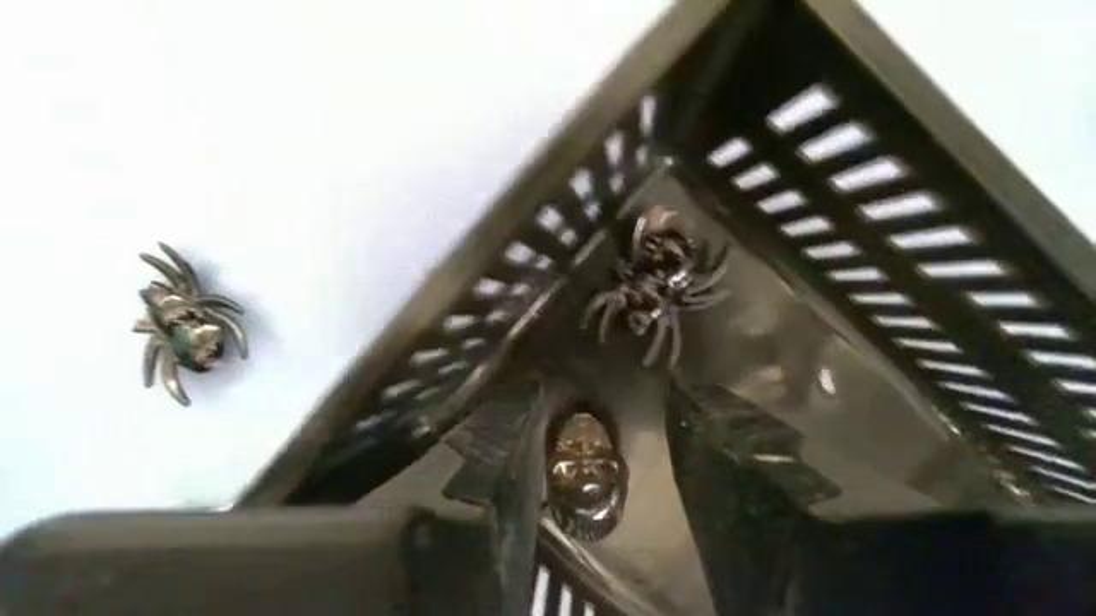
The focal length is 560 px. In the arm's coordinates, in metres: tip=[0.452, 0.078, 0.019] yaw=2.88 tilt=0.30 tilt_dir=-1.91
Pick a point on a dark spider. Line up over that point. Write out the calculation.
Dark spider: pixel (656, 281)
Going straight down, the gripper lands at: (589, 385)
Offset right in the picture ≈ 0.013 m
Offset up in the picture ≈ 0.023 m
Picture right, in the arm's axes = (cos(yaw), sin(yaw)) = (cos(2.88), sin(2.88)) = (-0.966, 0.259)
Picture up, in the arm's axes = (-sin(yaw), cos(yaw)) = (-0.259, -0.966)
Move = offset right × picture right + offset up × picture up = 0.013 × (-0.966, 0.259) + 0.023 × (-0.259, -0.966) = (-0.019, -0.019) m
Goal = tip + move = (0.452, 0.078) + (-0.019, -0.019) = (0.433, 0.059) m
Length of the move = √((-0.019)² + (-0.019)²) = 0.027 m
Lined up to begin with (within 0.02 m)? 0.027 ≥ 0.02, so no
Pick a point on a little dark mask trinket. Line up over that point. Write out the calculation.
Little dark mask trinket: pixel (583, 462)
Going straight down, the gripper lands at: (589, 385)
Offset right in the picture ≈ -0.002 m
Offset up in the picture ≈ -0.017 m
Picture right, in the arm's axes = (cos(yaw), sin(yaw)) = (cos(2.88), sin(2.88)) = (-0.966, 0.259)
Picture up, in the arm's axes = (-sin(yaw), cos(yaw)) = (-0.259, -0.966)
Move = offset right × picture right + offset up × picture up = -0.002 × (-0.966, 0.259) + (-0.017) × (-0.259, -0.966) = (0.006, 0.016) m
Goal = tip + move = (0.452, 0.078) + (0.006, 0.016) = (0.458, 0.094) m
Length of the move = √(0.006² + 0.016²) = 0.017 m
Lined up to begin with (within 0.02 m)? 0.017 < 0.02, so yes
